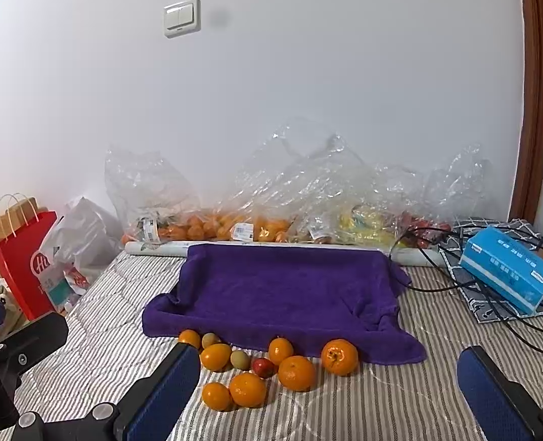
### distance from camera to the surface at (432,164) in meters?
Approximately 0.624 metres.

### Which is nearer to the camera, would you say: the surface at (167,417) or the surface at (518,423)?
The surface at (518,423).

### For this photo, is the surface at (74,144) or the surface at (437,164) closer to the camera?
The surface at (437,164).

### Where along the depth axis is the surface at (295,107), counting from the camera in meters?
Approximately 0.640 metres.

### need distance the surface at (437,164) to the surface at (295,107)
Measure in meters.
Approximately 0.339 metres.

### Please report the distance between the lens and the surface at (308,155). Measure in meters.
Approximately 0.653 metres.

### I'm wondering how far the surface at (432,164) is from the surface at (518,423). Measure in meters.
Approximately 0.670 metres.

